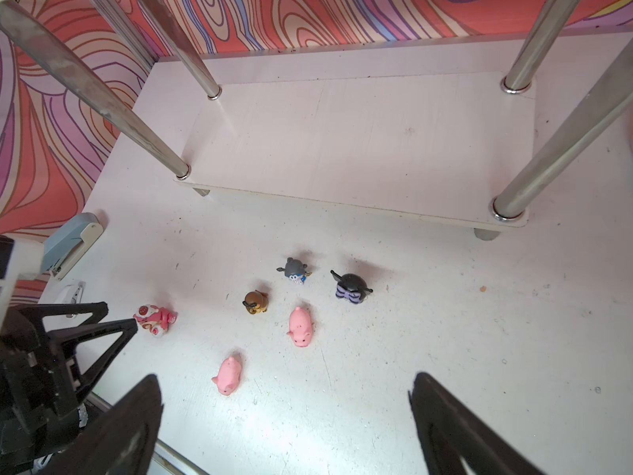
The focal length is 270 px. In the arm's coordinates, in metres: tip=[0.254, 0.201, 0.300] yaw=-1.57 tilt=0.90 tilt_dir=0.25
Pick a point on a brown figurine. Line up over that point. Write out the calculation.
Brown figurine: at (256, 299)
Going straight down, the gripper lands at: (350, 366)
Error right in the picture ≈ -0.124 m
Error up in the picture ≈ 0.081 m
Picture right, in the arm's axes = (cos(yaw), sin(yaw)) = (cos(-1.57), sin(-1.57)) = (0.001, -1.000)
Picture up, in the arm's axes = (-sin(yaw), cos(yaw)) = (1.000, 0.001)
Move = error right × picture right + error up × picture up = -0.124 × (0.001, -1.000) + 0.081 × (1.000, 0.001) = (0.081, 0.124) m
Goal = tip + move = (0.254, 0.201) + (0.081, 0.124) = (0.335, 0.325) m
Distance to move = √(0.081² + 0.124²) = 0.148 m
Already lined up (within 0.02 m)? 0.148 ≥ 0.02, so no
